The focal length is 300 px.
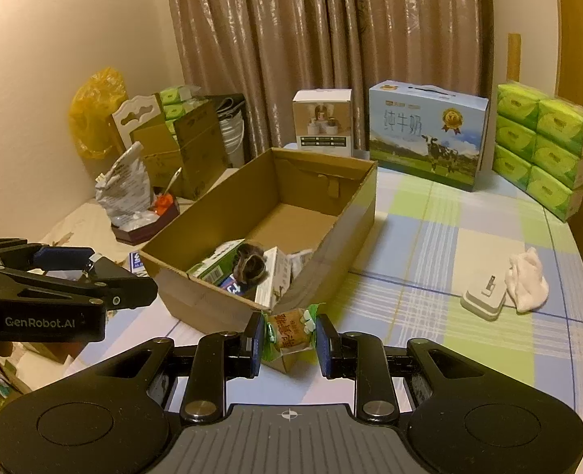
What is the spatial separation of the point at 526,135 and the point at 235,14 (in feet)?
5.172

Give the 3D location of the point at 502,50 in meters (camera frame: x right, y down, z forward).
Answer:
(0.866, -0.780, 0.844)

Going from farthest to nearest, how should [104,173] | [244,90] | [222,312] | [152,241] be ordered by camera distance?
[244,90] > [104,173] > [152,241] > [222,312]

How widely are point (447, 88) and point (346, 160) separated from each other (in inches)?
47.81

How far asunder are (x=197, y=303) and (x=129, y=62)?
6.027 feet

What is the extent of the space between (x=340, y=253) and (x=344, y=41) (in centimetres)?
135.3

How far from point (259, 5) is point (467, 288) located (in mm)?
1676

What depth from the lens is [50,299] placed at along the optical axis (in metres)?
0.095

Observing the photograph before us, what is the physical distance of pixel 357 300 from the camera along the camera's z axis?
0.432 m

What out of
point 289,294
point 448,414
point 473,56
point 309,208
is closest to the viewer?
point 448,414

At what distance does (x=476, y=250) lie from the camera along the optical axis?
476mm

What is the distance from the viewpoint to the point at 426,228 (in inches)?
21.18

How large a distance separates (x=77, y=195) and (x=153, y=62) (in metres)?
0.987

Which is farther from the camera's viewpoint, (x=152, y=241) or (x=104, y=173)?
(x=104, y=173)

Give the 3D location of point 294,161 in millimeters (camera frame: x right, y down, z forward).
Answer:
(5, -144, 568)

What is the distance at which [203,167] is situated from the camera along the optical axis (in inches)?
54.70

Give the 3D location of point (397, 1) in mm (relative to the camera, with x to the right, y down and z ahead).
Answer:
(508, -1133, 1064)

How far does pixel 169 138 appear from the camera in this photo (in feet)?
3.819

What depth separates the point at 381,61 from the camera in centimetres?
130.3

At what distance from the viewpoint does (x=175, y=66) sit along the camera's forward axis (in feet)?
5.697

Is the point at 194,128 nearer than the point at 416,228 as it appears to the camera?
No

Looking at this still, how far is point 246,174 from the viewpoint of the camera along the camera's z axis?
0.533 meters
